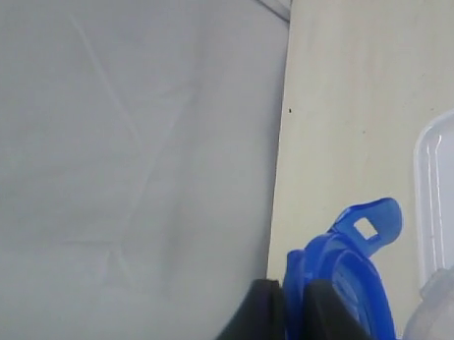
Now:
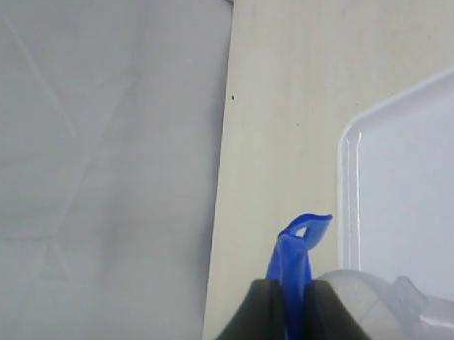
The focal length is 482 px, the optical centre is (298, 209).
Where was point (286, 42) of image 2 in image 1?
[349, 52]
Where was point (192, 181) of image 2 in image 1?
[248, 192]
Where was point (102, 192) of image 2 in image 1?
[164, 199]
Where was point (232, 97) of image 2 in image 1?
[289, 110]
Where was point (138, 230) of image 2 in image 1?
[196, 239]
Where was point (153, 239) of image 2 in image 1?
[211, 248]
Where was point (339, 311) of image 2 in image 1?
on the gripper
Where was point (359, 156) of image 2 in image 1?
[438, 159]
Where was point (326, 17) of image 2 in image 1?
[395, 24]
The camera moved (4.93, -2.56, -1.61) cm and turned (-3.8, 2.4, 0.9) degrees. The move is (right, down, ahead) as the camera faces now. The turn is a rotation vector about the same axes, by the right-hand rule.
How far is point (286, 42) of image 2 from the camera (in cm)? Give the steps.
In image 1: (349, 52)
Lens distortion: small
Corrected for the turn = (349, 52) rotated by (3.8, -2.4, -0.9) degrees = (327, 16)
Disparity in x = 327 - 286 = 41 px
Pixels from centre = 327 - 298 = 29 px
Depth = (focal length * move right - pixels from centre * move ahead) / disparity = (482 * 4.93 - 29 * (-1.61)) / 41 = (2376.26 - (-46.69)) / 41 = 2422.95 / 41 = 59.1 cm
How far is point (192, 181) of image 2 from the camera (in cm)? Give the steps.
In image 1: (248, 192)
Lens distortion: small
Corrected for the turn = (248, 192) rotated by (3.8, -2.4, -0.9) degrees = (227, 161)
Disparity in x = 227 - 192 = 35 px
Pixels from centre = 227 - 298 = -71 px
Depth = (focal length * move right - pixels from centre * move ahead) / disparity = (482 * 4.93 - (-71) * (-1.61)) / 35 = (2376.26 - 114.31) / 35 = 2261.95 / 35 = 64.6 cm
